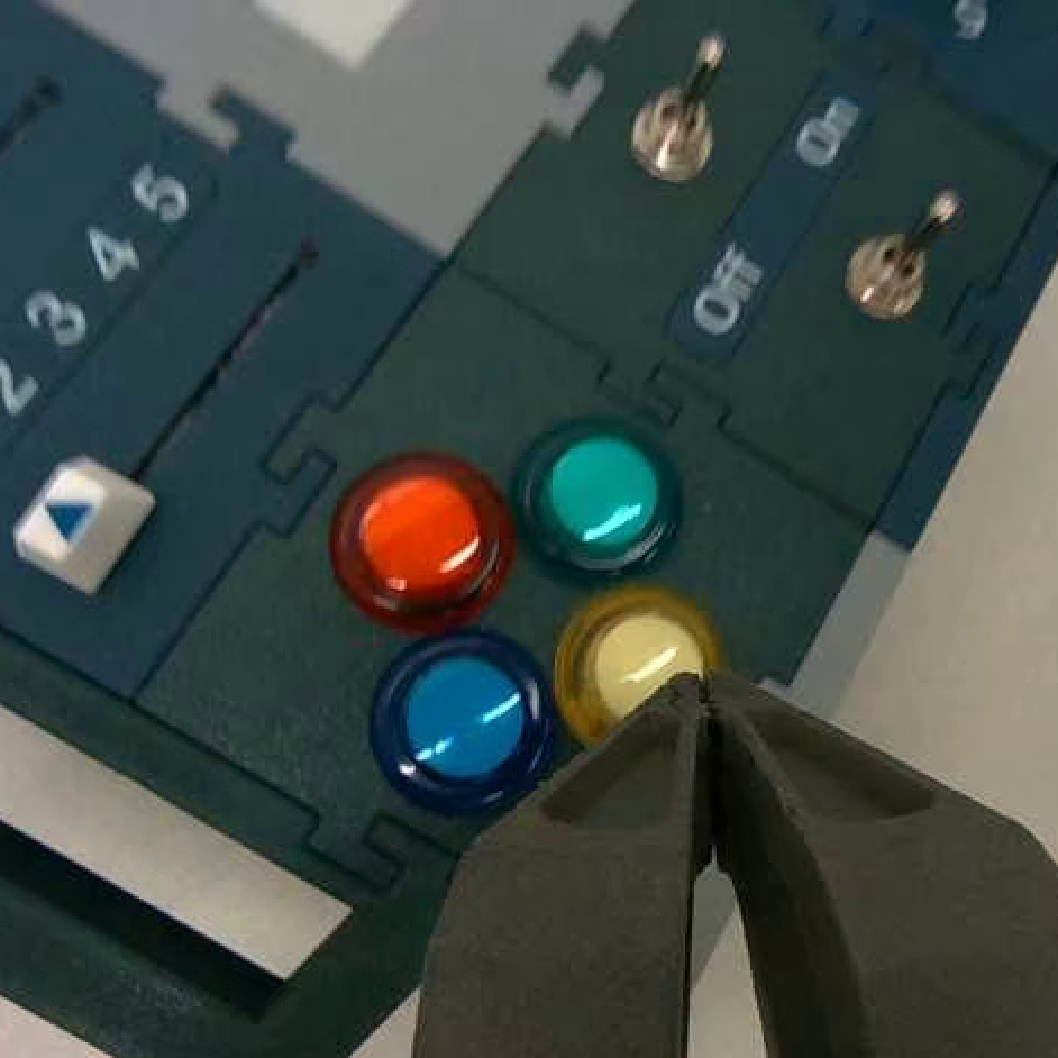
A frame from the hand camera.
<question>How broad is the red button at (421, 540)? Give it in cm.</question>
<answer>About 3.2 cm.</answer>
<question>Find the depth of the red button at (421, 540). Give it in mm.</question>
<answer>About 170 mm.</answer>
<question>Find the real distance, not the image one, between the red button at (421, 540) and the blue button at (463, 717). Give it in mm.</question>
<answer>About 32 mm.</answer>
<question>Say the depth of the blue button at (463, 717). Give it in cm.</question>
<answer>About 16.7 cm.</answer>
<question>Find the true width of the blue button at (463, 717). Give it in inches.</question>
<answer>About 1.2 in.</answer>
